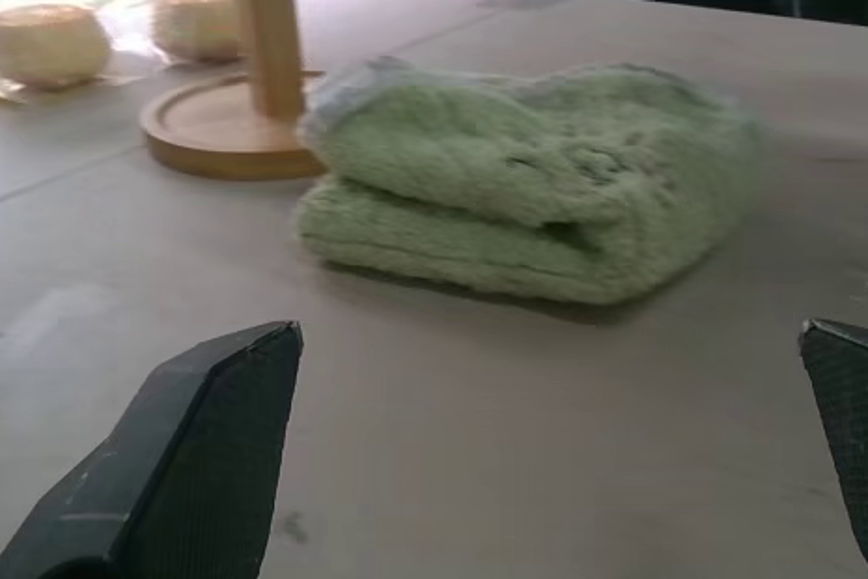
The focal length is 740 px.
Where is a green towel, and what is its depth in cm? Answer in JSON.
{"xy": [581, 183], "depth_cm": 23.7}
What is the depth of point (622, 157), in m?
0.251
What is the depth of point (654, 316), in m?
0.236
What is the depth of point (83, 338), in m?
0.229
